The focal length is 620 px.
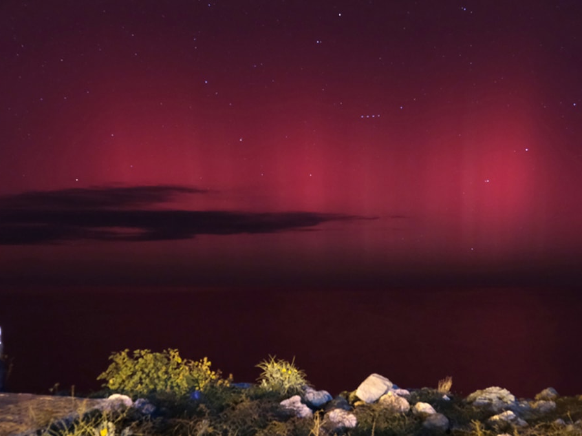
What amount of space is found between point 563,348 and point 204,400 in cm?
3282

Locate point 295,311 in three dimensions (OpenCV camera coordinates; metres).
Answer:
(0.52, 10.25, 68.22)

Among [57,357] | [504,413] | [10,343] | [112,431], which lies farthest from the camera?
[10,343]

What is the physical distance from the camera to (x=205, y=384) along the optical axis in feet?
28.5

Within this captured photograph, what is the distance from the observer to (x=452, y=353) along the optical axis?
33193mm

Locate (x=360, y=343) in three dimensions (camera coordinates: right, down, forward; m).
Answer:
(4.08, 7.44, 36.67)

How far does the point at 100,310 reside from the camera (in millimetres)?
70470

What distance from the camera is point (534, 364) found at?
102ft

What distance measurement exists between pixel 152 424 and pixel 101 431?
1089 millimetres

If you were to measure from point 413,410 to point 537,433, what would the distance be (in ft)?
5.19

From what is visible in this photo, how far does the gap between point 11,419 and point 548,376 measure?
1048 inches

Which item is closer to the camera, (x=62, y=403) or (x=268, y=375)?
(x=62, y=403)

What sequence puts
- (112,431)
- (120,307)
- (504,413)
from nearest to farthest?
(112,431)
(504,413)
(120,307)

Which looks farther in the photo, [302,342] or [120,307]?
[120,307]

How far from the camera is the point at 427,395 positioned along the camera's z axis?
9287mm

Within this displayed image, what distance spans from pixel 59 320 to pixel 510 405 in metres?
52.2

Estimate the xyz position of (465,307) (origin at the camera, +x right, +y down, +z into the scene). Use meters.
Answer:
(19.43, 10.06, 69.82)

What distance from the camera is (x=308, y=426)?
271 inches

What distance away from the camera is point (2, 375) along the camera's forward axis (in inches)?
323

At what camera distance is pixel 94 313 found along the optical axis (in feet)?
211

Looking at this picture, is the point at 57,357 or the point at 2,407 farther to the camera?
the point at 57,357

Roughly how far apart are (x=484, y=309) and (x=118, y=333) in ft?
130

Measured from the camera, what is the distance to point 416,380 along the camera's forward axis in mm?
26987
